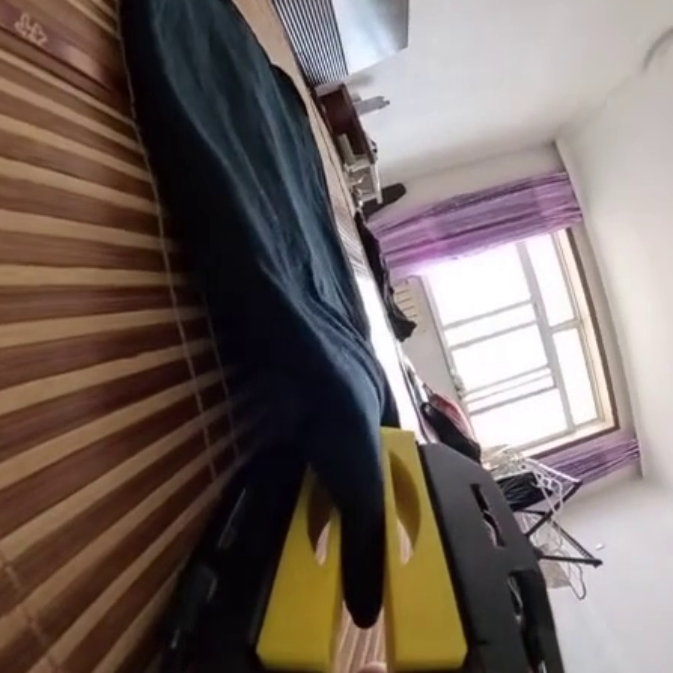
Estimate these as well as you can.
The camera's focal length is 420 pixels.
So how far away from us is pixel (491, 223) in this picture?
192.3 inches
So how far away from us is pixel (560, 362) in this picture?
202.4 inches
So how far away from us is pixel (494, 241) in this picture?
192.4 inches
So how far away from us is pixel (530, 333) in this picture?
203.4 inches
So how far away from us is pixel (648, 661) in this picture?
88.0 inches
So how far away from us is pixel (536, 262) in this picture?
200.0 inches
